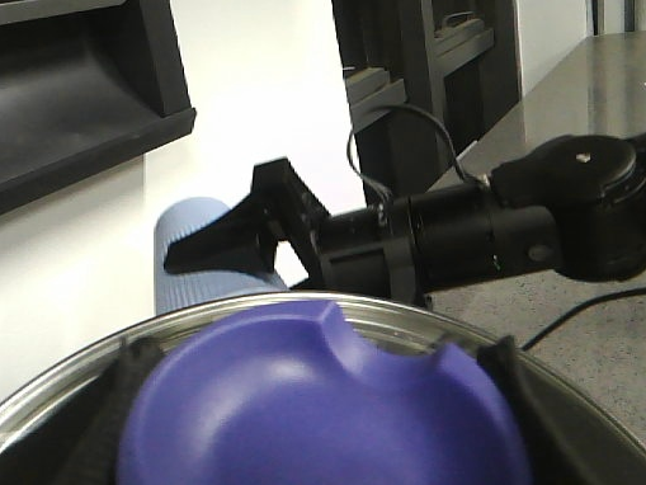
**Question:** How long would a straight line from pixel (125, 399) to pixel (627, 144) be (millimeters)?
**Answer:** 289 mm or so.

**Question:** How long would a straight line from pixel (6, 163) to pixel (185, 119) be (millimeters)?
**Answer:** 162 mm or so.

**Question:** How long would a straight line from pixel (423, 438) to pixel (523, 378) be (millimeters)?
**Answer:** 17 mm or so.

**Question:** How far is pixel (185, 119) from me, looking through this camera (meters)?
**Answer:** Pixel (185, 119) sits about 0.546 m away.

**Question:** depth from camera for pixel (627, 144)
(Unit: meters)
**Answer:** Maybe 0.306 m.

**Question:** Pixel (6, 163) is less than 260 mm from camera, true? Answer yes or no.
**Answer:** no

